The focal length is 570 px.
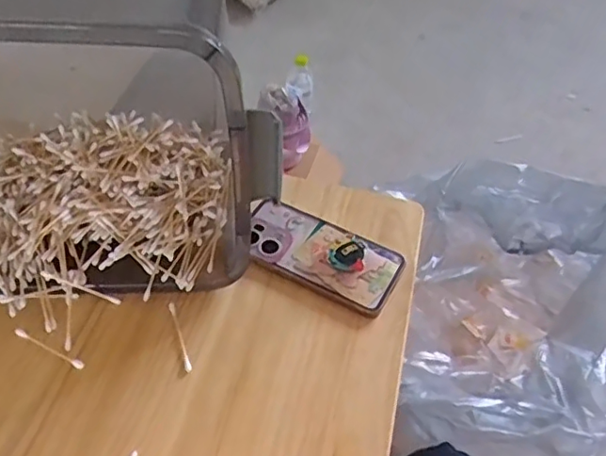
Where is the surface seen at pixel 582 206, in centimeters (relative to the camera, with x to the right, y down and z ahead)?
(54.4, -4.1, 110.4)

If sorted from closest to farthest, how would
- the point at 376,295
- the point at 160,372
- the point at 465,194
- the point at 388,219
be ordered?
the point at 160,372, the point at 376,295, the point at 388,219, the point at 465,194

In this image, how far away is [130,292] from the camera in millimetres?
528

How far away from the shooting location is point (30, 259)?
52.1cm

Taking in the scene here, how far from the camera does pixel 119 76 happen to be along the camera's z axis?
60.8 cm

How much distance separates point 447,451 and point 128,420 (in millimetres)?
263

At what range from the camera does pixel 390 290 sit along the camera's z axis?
0.536 m

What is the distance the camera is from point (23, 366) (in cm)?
48.5

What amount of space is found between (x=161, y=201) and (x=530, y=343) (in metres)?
0.757

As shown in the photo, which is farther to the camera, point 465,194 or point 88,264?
point 465,194

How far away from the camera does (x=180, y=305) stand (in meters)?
0.523

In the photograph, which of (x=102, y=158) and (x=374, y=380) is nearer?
(x=374, y=380)

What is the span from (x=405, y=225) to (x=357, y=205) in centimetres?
5.4

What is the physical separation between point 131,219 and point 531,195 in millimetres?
870

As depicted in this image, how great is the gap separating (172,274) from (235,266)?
59mm

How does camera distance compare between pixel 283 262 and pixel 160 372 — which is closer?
pixel 160 372

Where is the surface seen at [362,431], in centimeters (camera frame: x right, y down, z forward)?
(4.8, 16.3, 45.5)

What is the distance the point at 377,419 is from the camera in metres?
0.465

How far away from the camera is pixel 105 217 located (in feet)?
1.733

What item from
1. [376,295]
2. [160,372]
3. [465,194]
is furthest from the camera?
[465,194]

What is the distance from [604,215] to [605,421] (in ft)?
1.250

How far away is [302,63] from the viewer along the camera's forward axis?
1.451 meters

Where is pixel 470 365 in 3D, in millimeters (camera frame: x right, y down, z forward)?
(296, 241, 1001)
